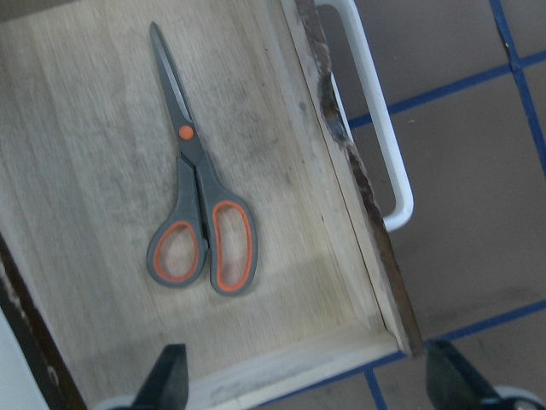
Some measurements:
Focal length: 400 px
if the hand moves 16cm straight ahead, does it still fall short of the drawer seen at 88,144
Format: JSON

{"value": false}

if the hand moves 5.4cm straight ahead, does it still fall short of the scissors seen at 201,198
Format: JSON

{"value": true}

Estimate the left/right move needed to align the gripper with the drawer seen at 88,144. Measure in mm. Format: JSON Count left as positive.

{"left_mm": 143}

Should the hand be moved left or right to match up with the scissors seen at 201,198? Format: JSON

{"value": "left"}

